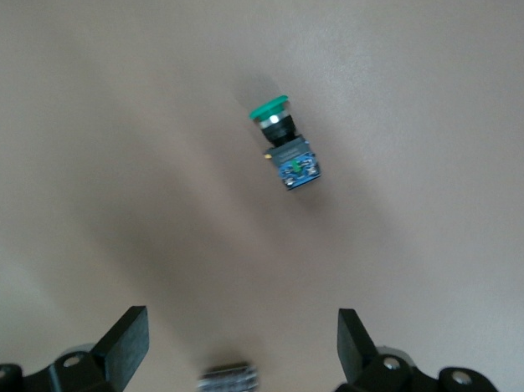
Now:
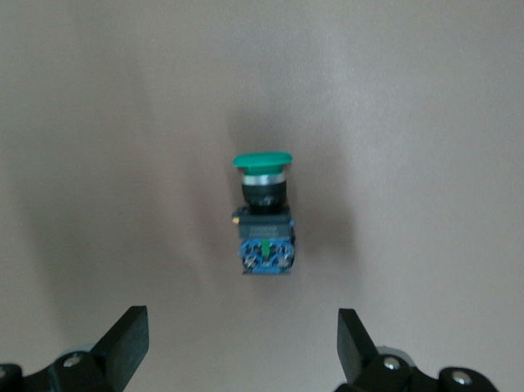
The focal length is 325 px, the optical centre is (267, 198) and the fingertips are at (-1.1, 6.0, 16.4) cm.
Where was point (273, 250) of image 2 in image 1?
[301, 165]
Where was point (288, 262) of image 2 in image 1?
[316, 169]
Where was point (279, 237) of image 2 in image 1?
[301, 154]
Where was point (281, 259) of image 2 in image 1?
[310, 168]
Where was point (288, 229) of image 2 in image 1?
[305, 146]
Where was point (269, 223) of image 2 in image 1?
[291, 147]
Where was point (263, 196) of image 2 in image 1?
[278, 130]
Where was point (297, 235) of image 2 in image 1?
[315, 151]
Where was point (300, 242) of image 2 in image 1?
[318, 156]
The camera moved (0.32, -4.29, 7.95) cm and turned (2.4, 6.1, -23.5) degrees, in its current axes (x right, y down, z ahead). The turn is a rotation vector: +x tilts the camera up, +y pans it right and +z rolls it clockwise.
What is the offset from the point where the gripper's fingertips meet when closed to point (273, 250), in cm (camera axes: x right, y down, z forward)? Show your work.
In image 1: (301, 165)
Lens distortion: small
With the camera's turn undone = (301, 165) rotated by (-2.4, -6.1, 23.5) degrees = (275, 188)
Disparity in y = 188 - 250 = -62 px
Pixels from centre = 188 - 198 = -10 px
Depth = (focal length * move down - pixels from centre * move ahead) / disparity = (325 * (-4.29) - (-10) * 7.95) / (-62) = (-1394.25 - (-79.5)) / (-62) = -1314.75 / (-62) = 21.2 cm
Right of the camera = (x - centre x) * depth / focal length = (273 - 267) * 21.2 / 325 = 0.4 cm
Down from the camera = (y - centre y) * depth / focal length = (250 - 198) * 21.2 / 325 = 3.4 cm
Offset = (right, down, depth) - fingertips = (0.4, 3.4, 21.2) - (-1.1, 6.0, 16.4) = (1.5, -2.6, 4.8) cm
Between the fingers? no
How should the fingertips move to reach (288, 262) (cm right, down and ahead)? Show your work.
In image 1: (316, 169)
Lens distortion: small
With the camera's turn undone = (316, 169) rotated by (-2.4, -6.1, 23.5) degrees = (287, 197)
Disparity in y = 197 - 262 = -65 px
Pixels from centre = 197 - 198 = -1 px
Depth = (focal length * move down - pixels from centre * move ahead) / disparity = (325 * (-4.29) - (-1) * 7.95) / (-65) = (-1394.25 - (-7.95)) / (-65) = -1386.3 / (-65) = 21.3 cm
Right of the camera = (x - centre x) * depth / focal length = (288 - 267) * 21.3 / 325 = 1.4 cm
Down from the camera = (y - centre y) * depth / focal length = (262 - 198) * 21.3 / 325 = 4.2 cm
Offset = (right, down, depth) - fingertips = (1.4, 4.2, 21.3) - (-1.1, 6.0, 16.4) = (2.5, -1.8, 4.9) cm
Between the fingers? no
